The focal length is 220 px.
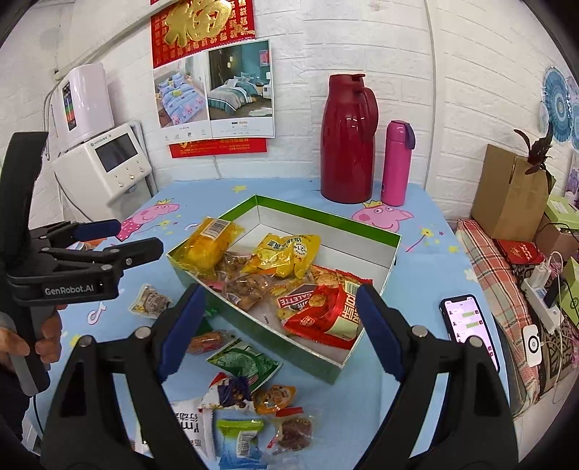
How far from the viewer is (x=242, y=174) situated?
69.5cm

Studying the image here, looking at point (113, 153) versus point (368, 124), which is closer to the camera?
point (368, 124)

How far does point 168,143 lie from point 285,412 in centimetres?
77.9

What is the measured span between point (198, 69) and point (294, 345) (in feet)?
2.274

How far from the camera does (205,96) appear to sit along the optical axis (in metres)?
0.542

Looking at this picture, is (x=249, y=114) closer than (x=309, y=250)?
No

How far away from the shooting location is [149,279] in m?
0.355

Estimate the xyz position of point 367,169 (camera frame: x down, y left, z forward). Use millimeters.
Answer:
(-134, -203, 475)

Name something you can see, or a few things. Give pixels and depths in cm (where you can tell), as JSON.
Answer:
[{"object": "phone", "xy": [466, 325]}, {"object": "red bag", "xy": [325, 310], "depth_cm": 21.4}, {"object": "green striped bag", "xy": [242, 361], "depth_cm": 20.5}]

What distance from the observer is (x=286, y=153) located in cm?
62.3

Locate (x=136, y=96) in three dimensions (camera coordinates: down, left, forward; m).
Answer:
(-0.481, 0.526, 0.587)

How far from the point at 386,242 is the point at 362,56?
471 millimetres

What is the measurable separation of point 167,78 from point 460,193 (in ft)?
3.300

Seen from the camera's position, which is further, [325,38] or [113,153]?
[113,153]

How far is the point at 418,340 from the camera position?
0.066 meters

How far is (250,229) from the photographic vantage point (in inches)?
17.65

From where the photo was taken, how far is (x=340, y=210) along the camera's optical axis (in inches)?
19.46

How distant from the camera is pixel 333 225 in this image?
0.354 m
